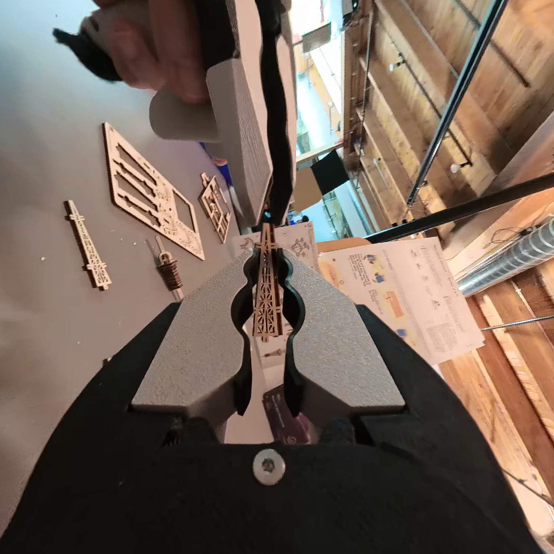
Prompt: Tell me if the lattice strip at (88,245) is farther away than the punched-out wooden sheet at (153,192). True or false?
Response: false

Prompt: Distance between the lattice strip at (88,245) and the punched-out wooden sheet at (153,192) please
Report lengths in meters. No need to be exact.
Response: 0.14 metres

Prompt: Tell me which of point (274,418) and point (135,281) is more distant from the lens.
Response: point (274,418)

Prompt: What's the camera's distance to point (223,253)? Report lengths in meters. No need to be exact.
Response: 0.48 metres

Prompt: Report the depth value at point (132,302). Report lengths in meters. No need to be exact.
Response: 0.21 metres

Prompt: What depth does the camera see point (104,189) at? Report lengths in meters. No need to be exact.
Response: 0.22 metres

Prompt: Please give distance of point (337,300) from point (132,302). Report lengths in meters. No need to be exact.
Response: 0.17 metres

